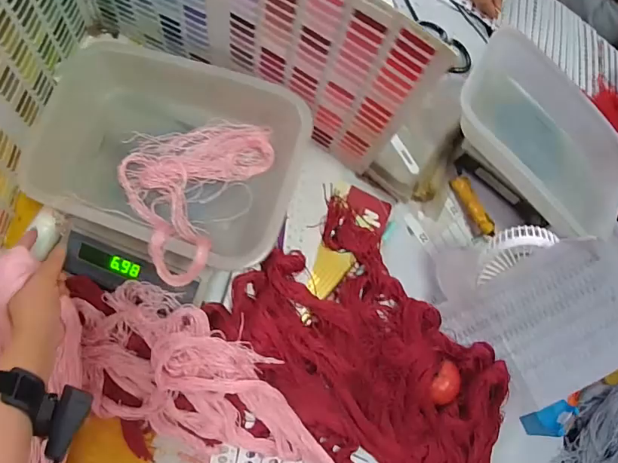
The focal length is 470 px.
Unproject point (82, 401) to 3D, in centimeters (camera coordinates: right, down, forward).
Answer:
(-19.6, 15.5, 36.1)

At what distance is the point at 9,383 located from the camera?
0.988 feet

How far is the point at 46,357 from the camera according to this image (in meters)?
0.349

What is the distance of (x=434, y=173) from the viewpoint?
62.8 cm

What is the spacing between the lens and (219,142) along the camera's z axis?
1.690ft

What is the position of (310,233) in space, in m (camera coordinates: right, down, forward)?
(0.002, 0.002, 0.573)

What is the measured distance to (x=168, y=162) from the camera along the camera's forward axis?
0.500 meters

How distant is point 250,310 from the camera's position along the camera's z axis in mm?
516

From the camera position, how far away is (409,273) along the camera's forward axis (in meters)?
0.609

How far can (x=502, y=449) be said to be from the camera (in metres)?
0.570

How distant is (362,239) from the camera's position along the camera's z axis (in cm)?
58.3

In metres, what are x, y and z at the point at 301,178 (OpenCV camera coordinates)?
(-0.008, -0.066, 0.586)
